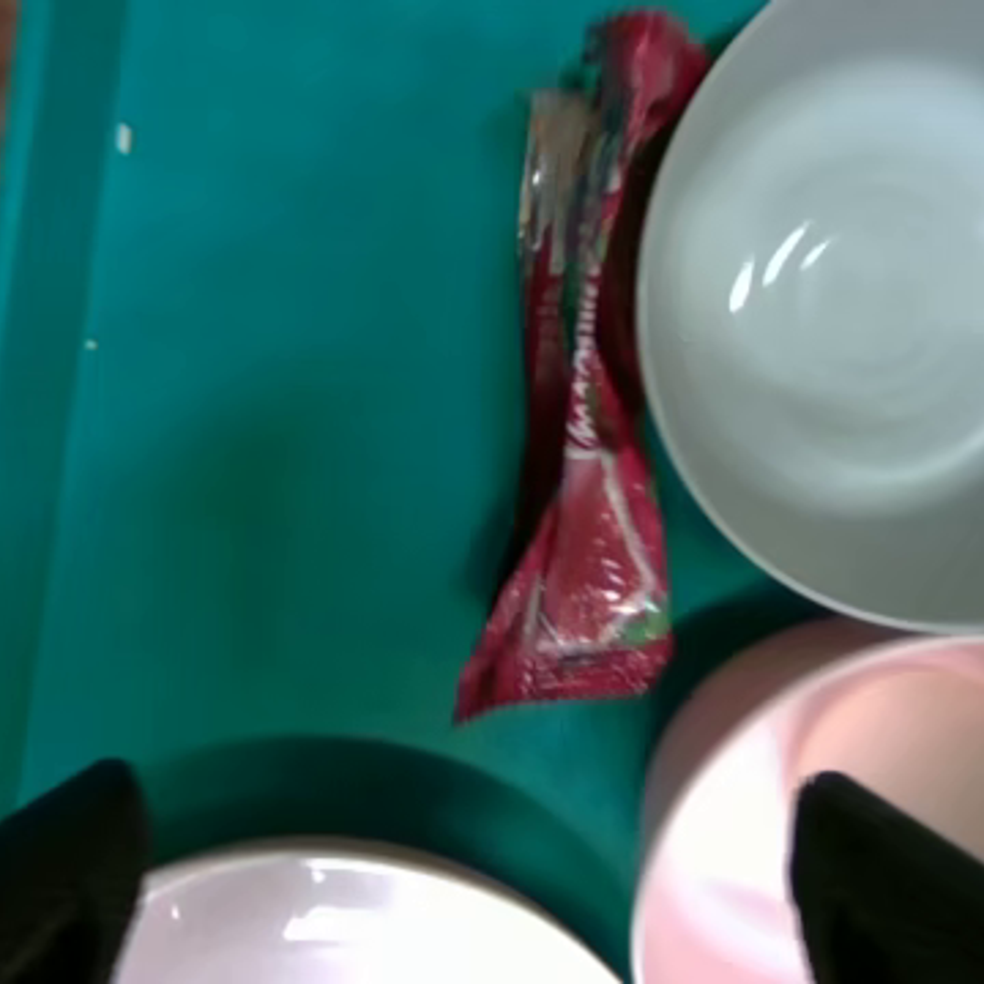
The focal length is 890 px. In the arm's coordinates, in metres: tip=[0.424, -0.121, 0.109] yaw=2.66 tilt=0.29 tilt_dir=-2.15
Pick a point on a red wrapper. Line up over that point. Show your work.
Red wrapper: pixel (575, 632)
Where the gripper would land: (454, 562)
Gap right in the picture ≈ 0.024 m
Gap up in the picture ≈ -0.010 m
Picture right, in the arm's axes = (cos(yaw), sin(yaw)) = (cos(2.66), sin(2.66)) = (-0.886, 0.463)
Picture up, in the arm's axes = (-sin(yaw), cos(yaw)) = (-0.463, -0.886)
Move = gap right × picture right + gap up × picture up = 0.024 × (-0.886, 0.463) + (-0.010) × (-0.463, -0.886) = (-0.017, 0.020) m
Goal = tip + move = (0.424, -0.121) + (-0.017, 0.020) = (0.407, -0.101) m
Distance to move = √((-0.017)² + 0.020²) = 0.026 m
Lined up before the move (within 0.02 m)? 0.026 ≥ 0.02, so no
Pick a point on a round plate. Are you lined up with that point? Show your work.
Round plate: pixel (266, 914)
Where the gripper would land: (454, 562)
Gap right in the picture ≈ -0.045 m
Gap up in the picture ≈ -0.088 m
Picture right, in the arm's axes = (cos(yaw), sin(yaw)) = (cos(2.66), sin(2.66)) = (-0.886, 0.463)
Picture up, in the arm's axes = (-sin(yaw), cos(yaw)) = (-0.463, -0.886)
Move = gap right × picture right + gap up × picture up = -0.045 × (-0.886, 0.463) + (-0.088) × (-0.463, -0.886) = (0.081, 0.057) m
Goal = tip + move = (0.424, -0.121) + (0.081, 0.057) = (0.505, -0.064) m
Distance to move = √(0.081² + 0.057²) = 0.099 m
Lined up (within 0.02 m)? 0.099 ≥ 0.02, so no
